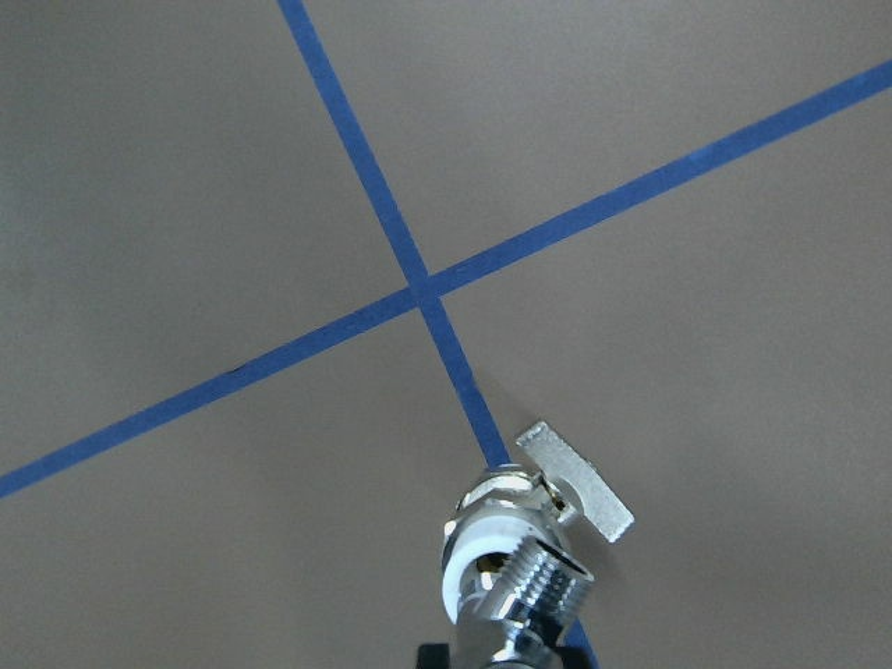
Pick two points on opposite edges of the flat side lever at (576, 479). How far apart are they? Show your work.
Physical span ≈ 4.8 cm
Edge pixels: (527, 430), (627, 530)
Span in pixels = sqrt((627 - 527)^2 + (530 - 430)^2) = 141 px
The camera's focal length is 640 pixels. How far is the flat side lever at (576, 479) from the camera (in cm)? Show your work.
Distance = focal length * physical span / span in pixels = 640 * 4.8 / 141 = 21.8 cm
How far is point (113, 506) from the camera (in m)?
0.311
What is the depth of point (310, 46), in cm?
29.1
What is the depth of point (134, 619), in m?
0.311
